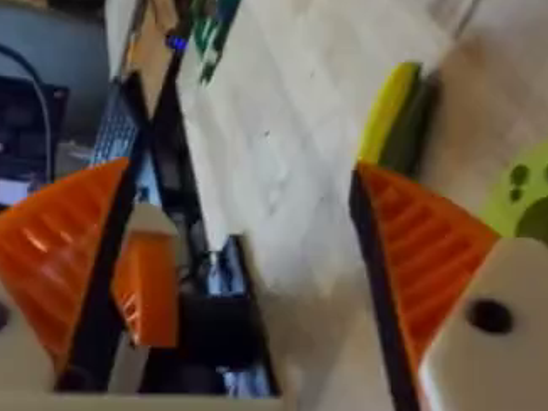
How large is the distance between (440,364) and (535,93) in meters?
0.209

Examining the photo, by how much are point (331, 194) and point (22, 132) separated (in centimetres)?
234.4

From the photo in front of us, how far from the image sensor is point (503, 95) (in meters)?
0.328

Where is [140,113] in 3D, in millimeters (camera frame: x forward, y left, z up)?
(1094, 241, 166)

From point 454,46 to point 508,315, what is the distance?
0.249m

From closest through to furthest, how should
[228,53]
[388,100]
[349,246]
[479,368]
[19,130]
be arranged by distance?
[479,368] < [388,100] < [349,246] < [228,53] < [19,130]

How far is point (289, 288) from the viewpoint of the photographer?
519 mm

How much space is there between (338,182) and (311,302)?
94 millimetres

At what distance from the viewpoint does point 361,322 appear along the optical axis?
41.6 centimetres

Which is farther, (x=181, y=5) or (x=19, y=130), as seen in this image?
(x=19, y=130)

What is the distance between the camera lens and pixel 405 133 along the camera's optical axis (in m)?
0.375

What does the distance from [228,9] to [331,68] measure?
1.062 feet

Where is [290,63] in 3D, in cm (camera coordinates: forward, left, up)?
(58.8, -1.6, 13.7)

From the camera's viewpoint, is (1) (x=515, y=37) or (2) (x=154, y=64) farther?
(2) (x=154, y=64)

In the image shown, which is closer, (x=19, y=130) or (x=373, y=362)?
(x=373, y=362)

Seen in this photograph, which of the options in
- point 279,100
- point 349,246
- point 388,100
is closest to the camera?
point 388,100

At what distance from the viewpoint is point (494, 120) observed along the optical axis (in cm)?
33.2

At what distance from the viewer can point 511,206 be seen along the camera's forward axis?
287 mm

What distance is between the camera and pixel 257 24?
2.269 feet

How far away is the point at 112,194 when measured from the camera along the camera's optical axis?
0.584 ft

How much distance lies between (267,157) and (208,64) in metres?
0.281

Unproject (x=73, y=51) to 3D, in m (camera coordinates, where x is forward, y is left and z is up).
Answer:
(3.501, 1.180, 0.907)

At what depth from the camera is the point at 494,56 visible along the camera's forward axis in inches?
13.32
